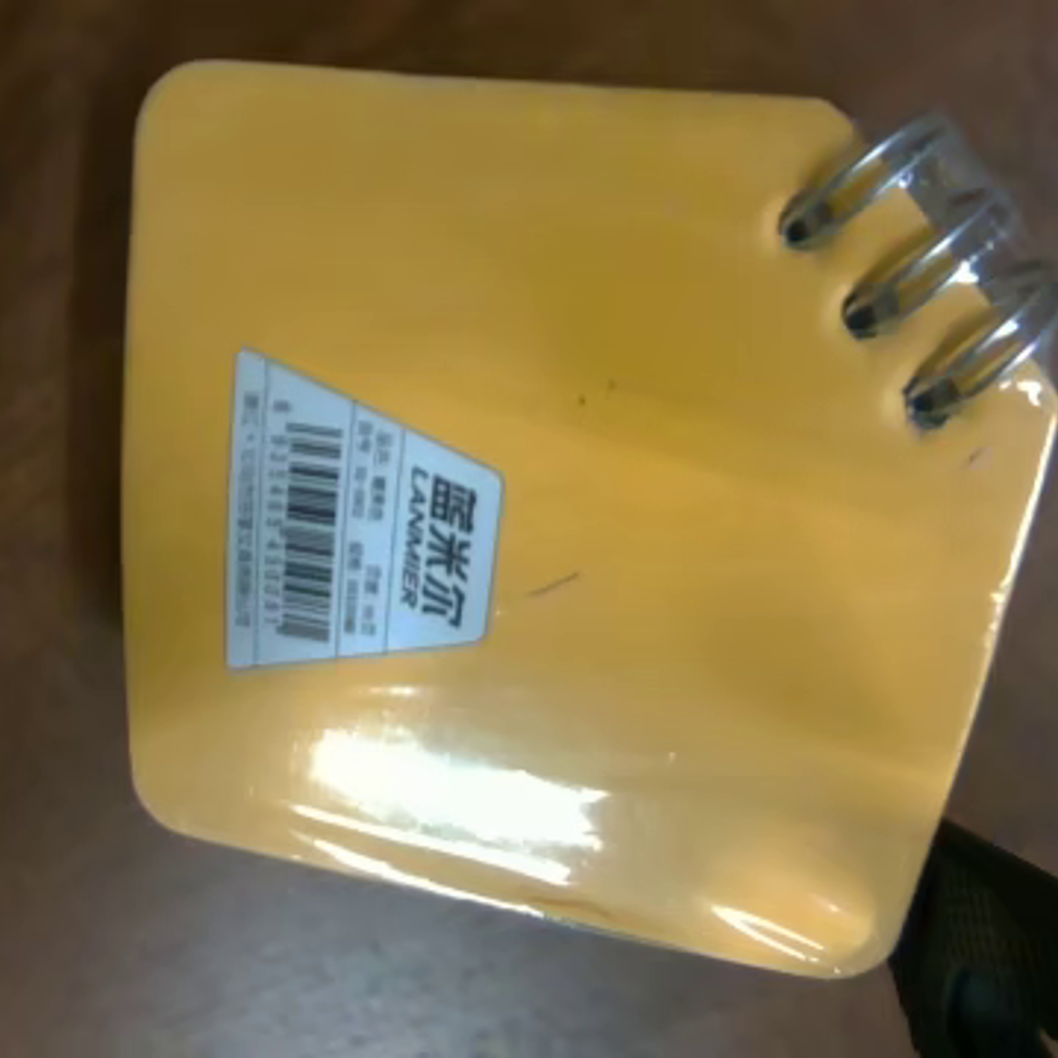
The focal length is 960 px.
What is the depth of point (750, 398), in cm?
7.8
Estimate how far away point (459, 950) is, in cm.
11.6
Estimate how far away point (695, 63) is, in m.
0.086
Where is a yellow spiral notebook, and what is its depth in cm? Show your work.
Pixel: (589, 427)
Edge pixels: (125, 493), (1020, 550)
Apparent span = sqrt((1020 - 125)^2 + (550 - 493)^2) = 897 px
Actual span ≈ 8.0 cm
Depth = focal length * actual span / apparent span = 960 * 8.0 / 897 = 8.6 cm
